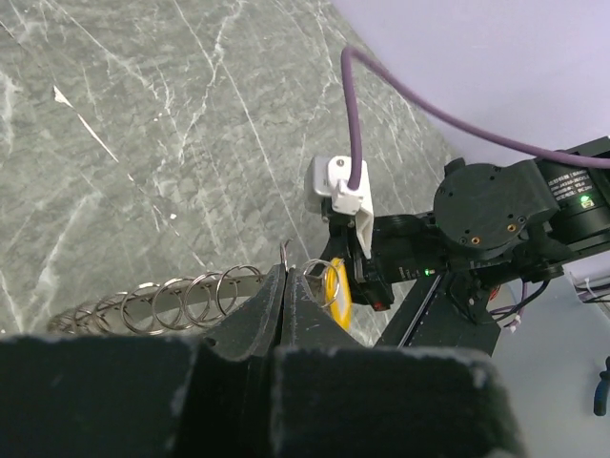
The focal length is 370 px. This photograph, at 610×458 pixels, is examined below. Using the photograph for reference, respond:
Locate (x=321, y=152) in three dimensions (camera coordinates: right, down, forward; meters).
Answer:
(0.026, -0.115, 0.543)

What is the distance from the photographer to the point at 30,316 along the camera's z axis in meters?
0.281

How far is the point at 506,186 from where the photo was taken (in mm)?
232

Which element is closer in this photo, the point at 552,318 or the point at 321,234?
the point at 321,234

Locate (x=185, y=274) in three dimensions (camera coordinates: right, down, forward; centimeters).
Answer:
(-11.4, 4.1, 35.8)

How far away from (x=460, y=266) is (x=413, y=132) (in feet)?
1.544

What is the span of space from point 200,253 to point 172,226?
0.125 ft

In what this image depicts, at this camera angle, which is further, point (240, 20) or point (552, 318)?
point (552, 318)

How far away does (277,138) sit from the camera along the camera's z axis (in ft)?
1.662

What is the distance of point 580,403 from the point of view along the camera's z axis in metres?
0.612

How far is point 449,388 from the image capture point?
0.031 m

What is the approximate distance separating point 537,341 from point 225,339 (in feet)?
2.292

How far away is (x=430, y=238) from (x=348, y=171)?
9.1cm

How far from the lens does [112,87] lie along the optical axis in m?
0.405

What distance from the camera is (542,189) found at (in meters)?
0.228

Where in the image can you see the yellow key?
[335,286]

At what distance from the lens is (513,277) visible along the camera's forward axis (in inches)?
21.76

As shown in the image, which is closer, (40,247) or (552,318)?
(40,247)
